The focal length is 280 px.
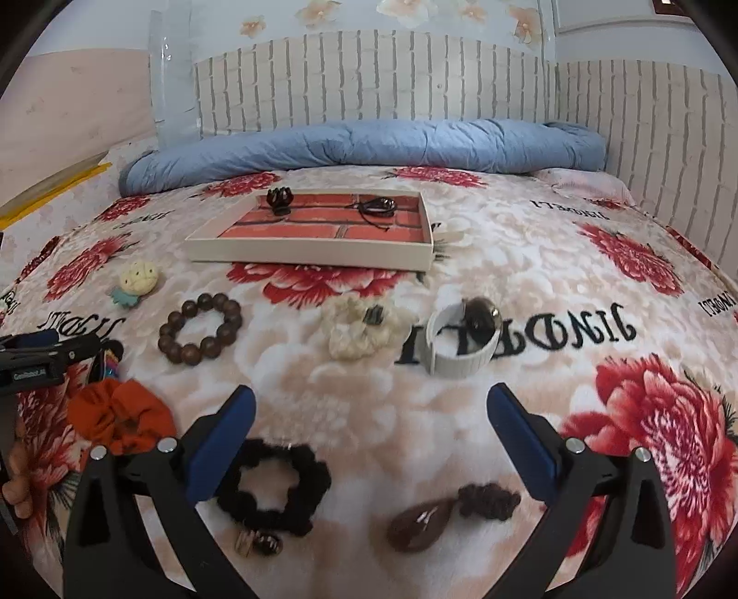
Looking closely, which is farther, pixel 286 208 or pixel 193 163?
pixel 193 163

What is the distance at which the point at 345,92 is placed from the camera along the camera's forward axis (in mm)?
1029

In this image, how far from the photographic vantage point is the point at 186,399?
0.174 meters

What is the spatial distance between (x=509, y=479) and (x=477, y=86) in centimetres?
147.9

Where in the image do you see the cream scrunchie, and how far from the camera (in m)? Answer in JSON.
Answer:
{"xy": [358, 333], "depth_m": 0.224}

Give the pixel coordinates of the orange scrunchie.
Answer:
[123,417]

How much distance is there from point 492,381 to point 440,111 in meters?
1.326

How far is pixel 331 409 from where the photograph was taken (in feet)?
0.569

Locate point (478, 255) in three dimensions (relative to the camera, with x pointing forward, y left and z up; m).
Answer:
(0.353, -0.143, 0.061)

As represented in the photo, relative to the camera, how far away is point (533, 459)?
2.62 inches

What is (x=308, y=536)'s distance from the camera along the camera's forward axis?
4.06 inches

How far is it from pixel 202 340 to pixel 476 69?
1487 mm

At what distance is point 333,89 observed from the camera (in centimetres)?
101.7

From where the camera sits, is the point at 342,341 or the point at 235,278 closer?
the point at 342,341

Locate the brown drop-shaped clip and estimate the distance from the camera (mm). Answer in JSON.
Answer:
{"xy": [422, 523], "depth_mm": 109}

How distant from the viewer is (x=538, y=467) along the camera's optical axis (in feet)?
0.208

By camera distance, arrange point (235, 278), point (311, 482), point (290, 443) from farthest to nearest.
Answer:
1. point (235, 278)
2. point (290, 443)
3. point (311, 482)

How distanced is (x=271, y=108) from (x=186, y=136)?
48.9cm

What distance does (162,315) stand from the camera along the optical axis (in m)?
0.257

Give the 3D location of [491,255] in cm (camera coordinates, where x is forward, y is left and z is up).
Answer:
(35.4, -16.3, 6.3)

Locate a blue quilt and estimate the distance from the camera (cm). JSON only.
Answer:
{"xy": [360, 145], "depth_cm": 81.4}

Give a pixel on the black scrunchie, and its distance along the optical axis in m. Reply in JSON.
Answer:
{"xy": [277, 487], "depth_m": 0.126}
